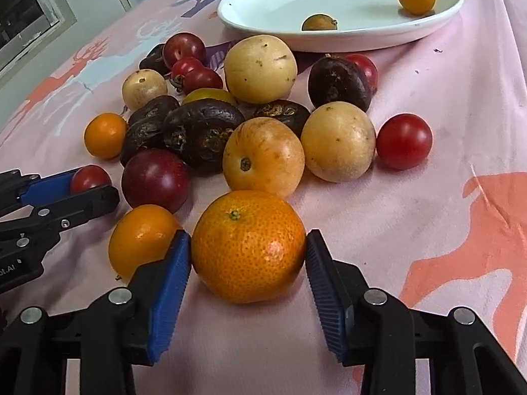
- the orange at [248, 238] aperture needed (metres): 0.043
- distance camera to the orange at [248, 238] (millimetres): 106
